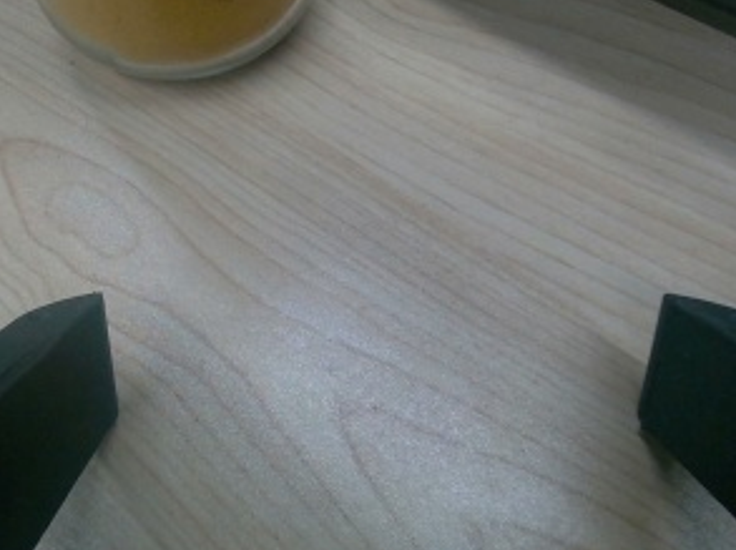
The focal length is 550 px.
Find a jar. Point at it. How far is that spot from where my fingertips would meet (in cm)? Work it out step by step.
Where the fingertips would meet: at (370, 317), depth: about 11.2 cm
Jar: at (172, 26), depth: about 10.8 cm
Ahead = object depth - fingertip depth = 10.8 - 11.2 = -0.4 cm
Right of the fingertips: about -4.0 cm
Down from the fingertips: about -5.8 cm
Distance = sqrt(ahead^2 + right^2 + down^2) = sqrt((-0.4)^2 + (-4.0)^2 + (-5.8)^2) = 7.1 cm
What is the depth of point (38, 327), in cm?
7.3
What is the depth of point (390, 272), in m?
0.104
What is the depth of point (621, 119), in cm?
12.1
